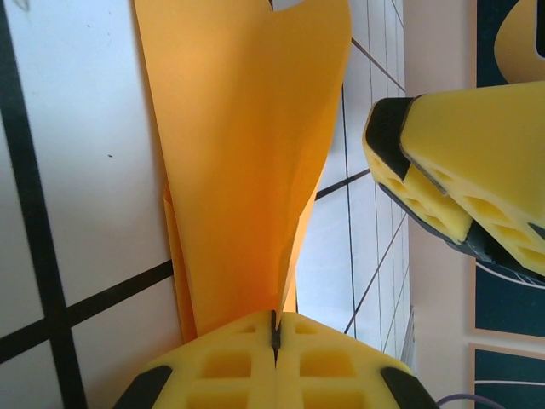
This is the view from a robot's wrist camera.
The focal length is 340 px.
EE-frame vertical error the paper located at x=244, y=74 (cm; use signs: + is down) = -6.2
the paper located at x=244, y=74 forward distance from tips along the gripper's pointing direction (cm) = 4.6
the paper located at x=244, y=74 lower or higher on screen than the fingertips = higher
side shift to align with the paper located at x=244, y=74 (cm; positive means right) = -1.0
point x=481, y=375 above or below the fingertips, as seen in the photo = below
